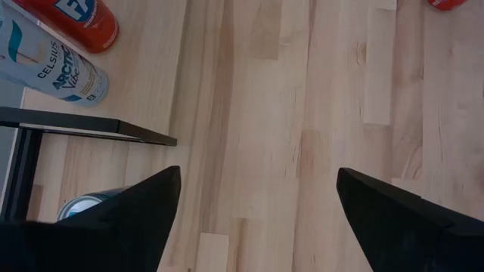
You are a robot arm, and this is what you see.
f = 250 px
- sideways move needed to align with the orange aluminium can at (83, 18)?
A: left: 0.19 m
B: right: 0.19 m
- A
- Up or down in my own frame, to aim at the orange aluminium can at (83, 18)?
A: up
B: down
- A
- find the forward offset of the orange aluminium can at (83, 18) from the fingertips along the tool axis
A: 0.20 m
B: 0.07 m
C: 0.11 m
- A
